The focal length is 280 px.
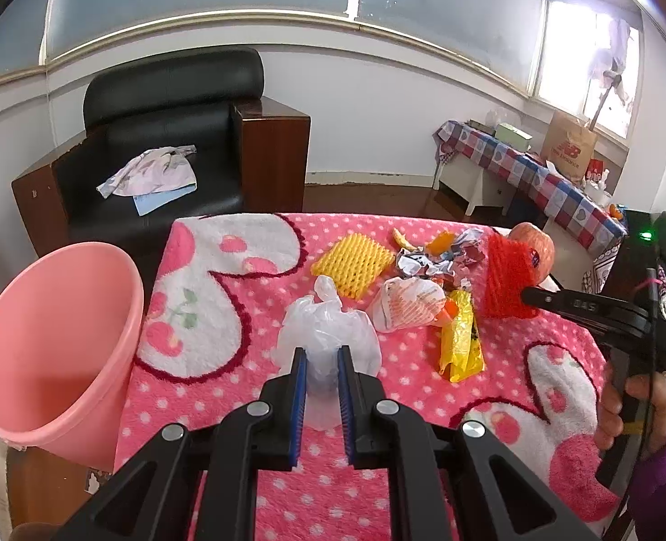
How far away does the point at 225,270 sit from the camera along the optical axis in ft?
0.856

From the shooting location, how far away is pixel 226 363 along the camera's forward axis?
0.189 metres

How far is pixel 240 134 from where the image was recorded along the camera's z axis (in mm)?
633

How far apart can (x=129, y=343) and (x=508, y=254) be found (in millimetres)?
354

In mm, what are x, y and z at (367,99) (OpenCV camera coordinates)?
(199, -963, 1351)

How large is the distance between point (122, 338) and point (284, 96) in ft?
4.641

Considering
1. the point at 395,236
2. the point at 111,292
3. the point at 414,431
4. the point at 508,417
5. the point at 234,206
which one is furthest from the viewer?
the point at 234,206

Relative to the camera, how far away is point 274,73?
110.7cm

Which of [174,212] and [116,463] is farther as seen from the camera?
[174,212]

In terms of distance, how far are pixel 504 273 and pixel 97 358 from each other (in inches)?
18.60

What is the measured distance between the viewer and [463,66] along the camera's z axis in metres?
1.278

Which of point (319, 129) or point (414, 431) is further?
point (319, 129)

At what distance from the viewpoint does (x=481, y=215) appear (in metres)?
1.697

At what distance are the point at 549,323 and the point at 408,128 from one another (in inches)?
63.36

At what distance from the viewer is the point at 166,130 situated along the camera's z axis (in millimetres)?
863

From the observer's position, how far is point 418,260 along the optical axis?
0.268m

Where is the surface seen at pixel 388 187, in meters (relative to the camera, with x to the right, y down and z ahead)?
(0.368, -0.548, 1.765)
